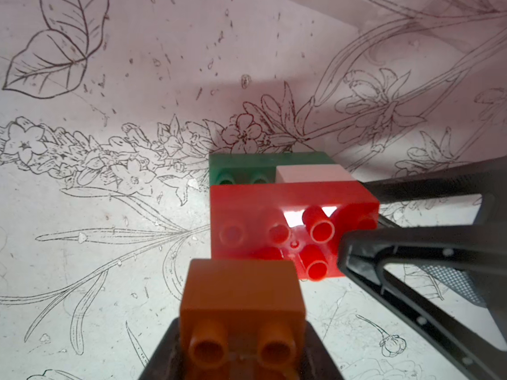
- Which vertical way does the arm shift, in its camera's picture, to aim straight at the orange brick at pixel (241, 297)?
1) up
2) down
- 1
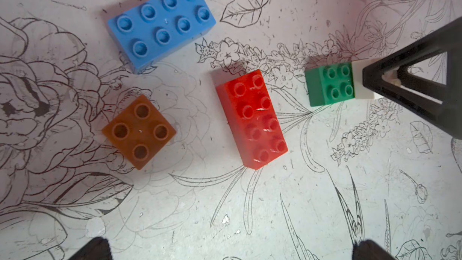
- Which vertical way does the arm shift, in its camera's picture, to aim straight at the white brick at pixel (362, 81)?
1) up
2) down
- 1
